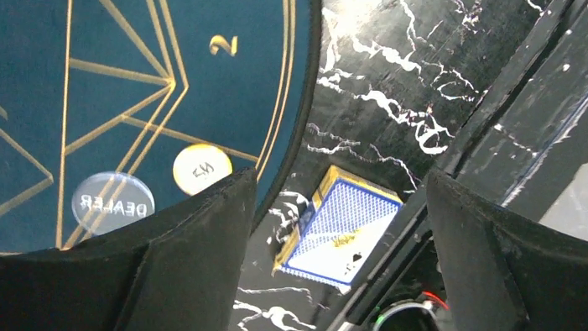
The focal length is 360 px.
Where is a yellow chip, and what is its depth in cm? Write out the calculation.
Pixel: (202, 169)
Opposite edges: (174, 180), (223, 151)
Apparent span = √((223 − 174)² + (180 − 151)²) = 57 px
Actual span ≈ 4.0 cm
Distance from the camera = focal length × actual span ÷ apparent span = 360 × 4.0 ÷ 57 = 25.3 cm
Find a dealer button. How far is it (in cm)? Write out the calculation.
Pixel: (112, 201)
Opposite edges: (73, 213), (147, 186)
Apparent span = √((147 − 73)² + (213 − 186)²) = 79 px
Actual span ≈ 5.3 cm
Distance from the camera = focal length × actual span ÷ apparent span = 360 × 5.3 ÷ 79 = 24.2 cm
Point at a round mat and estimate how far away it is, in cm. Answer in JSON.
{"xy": [122, 54], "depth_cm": 22.3}
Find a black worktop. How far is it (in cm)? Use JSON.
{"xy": [399, 54], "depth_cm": 27.2}
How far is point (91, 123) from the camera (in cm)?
23.3
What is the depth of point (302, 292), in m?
0.333
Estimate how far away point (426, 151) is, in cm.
30.9
